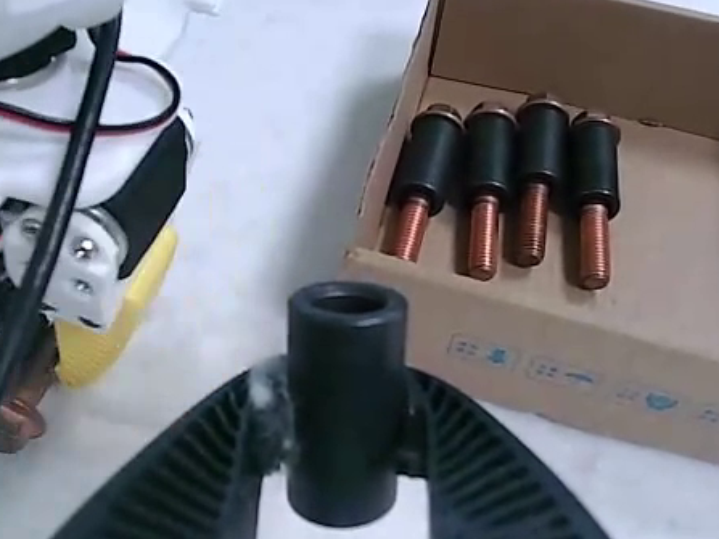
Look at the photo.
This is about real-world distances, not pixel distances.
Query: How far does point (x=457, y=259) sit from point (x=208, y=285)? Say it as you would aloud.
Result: three inches
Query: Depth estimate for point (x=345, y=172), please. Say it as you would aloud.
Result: ten inches
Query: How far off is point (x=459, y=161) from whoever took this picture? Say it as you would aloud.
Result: ten inches
